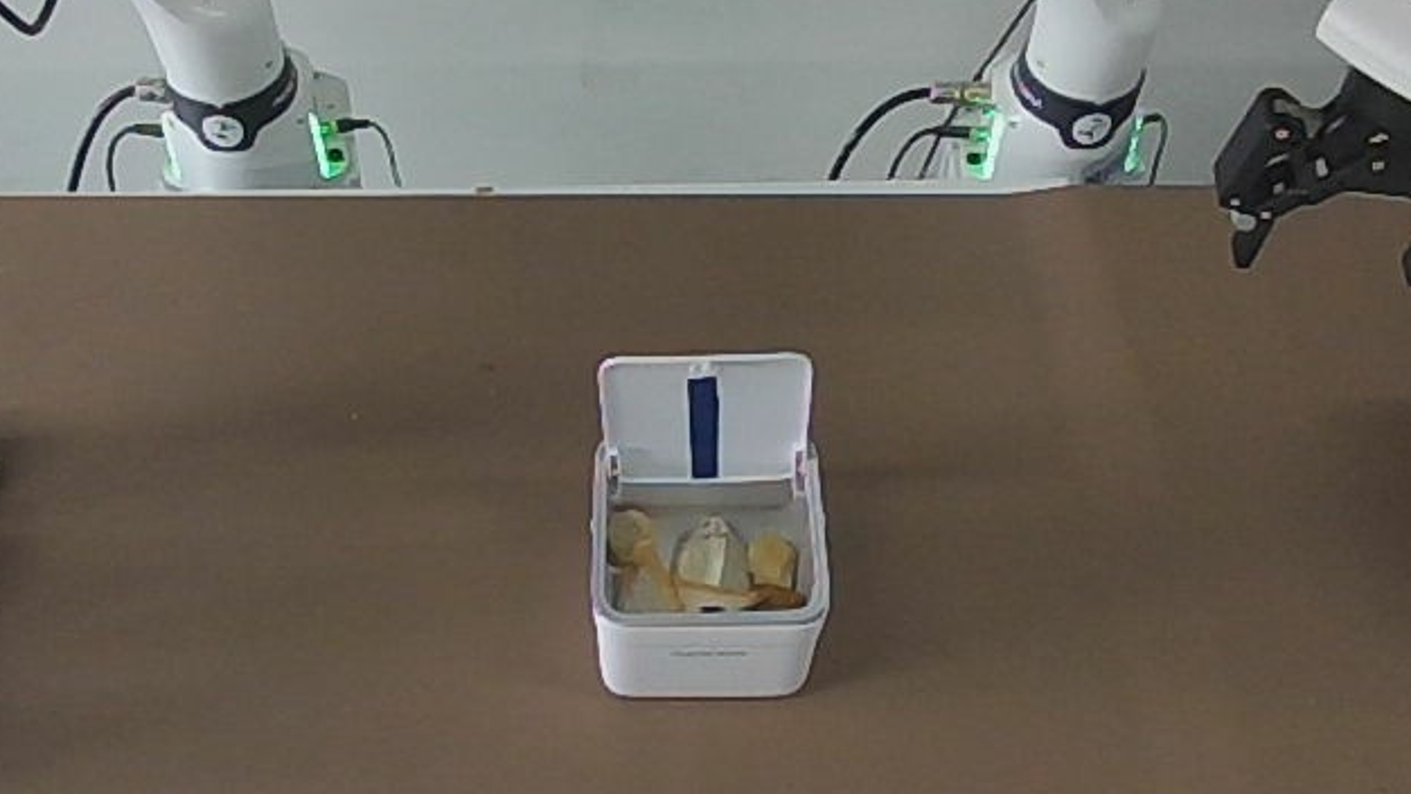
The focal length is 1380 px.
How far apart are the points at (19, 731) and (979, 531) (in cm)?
69.3
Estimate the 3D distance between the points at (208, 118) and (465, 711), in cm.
64.8
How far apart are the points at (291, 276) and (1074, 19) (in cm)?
72.3
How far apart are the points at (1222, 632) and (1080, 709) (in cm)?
12.6
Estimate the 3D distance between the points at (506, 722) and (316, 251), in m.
0.483
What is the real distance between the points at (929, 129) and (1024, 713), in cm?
72.2
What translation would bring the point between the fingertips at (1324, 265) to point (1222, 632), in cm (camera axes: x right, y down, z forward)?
4.2, 22.9, 24.2
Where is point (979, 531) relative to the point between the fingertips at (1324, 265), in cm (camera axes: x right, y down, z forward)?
-12.1, 15.9, 29.4
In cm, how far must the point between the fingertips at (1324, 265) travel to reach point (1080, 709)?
35.6
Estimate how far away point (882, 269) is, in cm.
120.0
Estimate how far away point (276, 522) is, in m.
1.034
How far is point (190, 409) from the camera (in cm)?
109.6
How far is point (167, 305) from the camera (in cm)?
115.7
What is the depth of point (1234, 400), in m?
1.110
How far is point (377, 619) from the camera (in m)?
0.990
